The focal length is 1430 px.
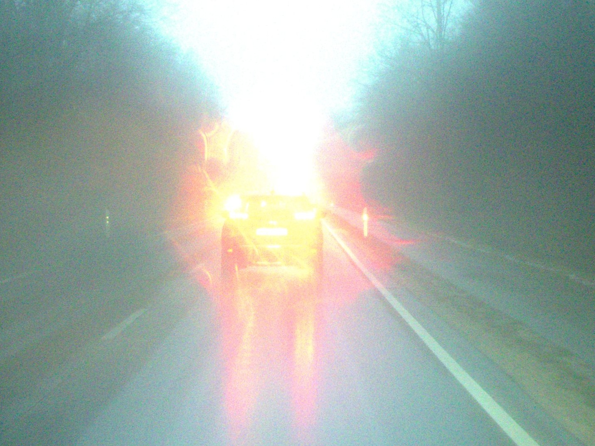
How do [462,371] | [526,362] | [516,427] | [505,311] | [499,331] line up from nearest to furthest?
[516,427], [462,371], [526,362], [499,331], [505,311]

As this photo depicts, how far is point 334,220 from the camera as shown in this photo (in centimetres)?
2346

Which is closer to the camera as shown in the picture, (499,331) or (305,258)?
(499,331)

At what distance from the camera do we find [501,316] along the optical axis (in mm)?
18194

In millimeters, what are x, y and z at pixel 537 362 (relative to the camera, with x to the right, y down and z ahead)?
(2249, 1302, 13496)

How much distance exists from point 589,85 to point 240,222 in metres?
22.8

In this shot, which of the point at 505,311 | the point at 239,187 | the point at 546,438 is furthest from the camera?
the point at 239,187

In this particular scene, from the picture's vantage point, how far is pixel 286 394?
23.4 meters

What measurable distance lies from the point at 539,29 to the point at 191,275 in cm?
2601

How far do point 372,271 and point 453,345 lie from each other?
31.8 ft

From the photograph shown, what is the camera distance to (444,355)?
45.4 ft

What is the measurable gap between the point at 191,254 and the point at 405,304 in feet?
15.8

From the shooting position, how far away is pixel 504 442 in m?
9.46

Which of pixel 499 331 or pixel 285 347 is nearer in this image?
pixel 499 331

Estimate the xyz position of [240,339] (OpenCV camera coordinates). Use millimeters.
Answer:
(-932, 1889, 23346)

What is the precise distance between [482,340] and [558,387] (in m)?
3.80

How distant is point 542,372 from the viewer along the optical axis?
12.7 meters

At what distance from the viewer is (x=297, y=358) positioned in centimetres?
2340

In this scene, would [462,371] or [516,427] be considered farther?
[462,371]

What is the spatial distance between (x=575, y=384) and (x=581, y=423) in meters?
1.95

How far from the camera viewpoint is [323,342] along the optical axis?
2354 centimetres

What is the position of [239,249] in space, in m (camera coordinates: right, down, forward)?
(-0.95, 0.44, 23.48)

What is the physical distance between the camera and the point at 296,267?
2349 cm
